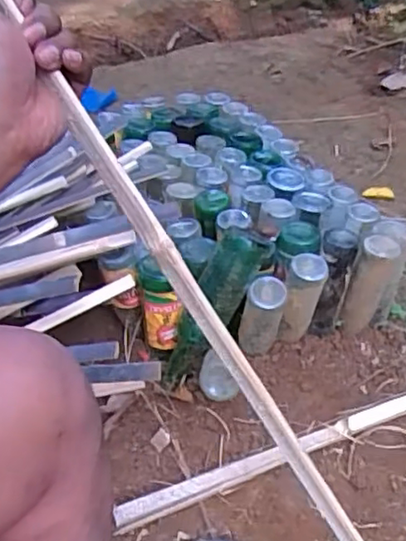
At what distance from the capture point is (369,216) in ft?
3.561

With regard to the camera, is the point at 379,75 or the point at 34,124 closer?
the point at 34,124

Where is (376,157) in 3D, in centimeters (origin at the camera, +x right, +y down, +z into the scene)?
(44.3, -28.9, 162.8)

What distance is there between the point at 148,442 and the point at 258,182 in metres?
0.511

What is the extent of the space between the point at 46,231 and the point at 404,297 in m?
0.676

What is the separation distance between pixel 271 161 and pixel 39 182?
429mm

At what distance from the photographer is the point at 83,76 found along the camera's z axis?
434 millimetres

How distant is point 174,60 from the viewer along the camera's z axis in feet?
7.091

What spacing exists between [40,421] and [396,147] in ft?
4.630

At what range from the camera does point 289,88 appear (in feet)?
6.545

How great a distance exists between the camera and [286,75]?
6.695 feet

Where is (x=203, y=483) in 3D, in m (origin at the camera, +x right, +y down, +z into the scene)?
(0.000, 0.296, 0.852)

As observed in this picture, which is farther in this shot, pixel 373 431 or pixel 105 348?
pixel 373 431

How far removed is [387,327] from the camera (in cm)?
111.7

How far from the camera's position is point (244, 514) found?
0.843m

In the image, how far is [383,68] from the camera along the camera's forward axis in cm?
208.0

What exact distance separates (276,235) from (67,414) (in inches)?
24.60

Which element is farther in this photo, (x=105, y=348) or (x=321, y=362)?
(x=321, y=362)

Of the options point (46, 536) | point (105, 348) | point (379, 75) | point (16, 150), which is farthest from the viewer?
point (379, 75)

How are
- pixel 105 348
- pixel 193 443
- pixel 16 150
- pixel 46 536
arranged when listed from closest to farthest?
pixel 16 150 < pixel 46 536 < pixel 105 348 < pixel 193 443

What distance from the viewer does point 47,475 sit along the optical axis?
45.9cm

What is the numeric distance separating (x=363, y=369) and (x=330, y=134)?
89.7 cm

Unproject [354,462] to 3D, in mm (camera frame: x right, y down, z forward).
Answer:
(222, 281, 906)
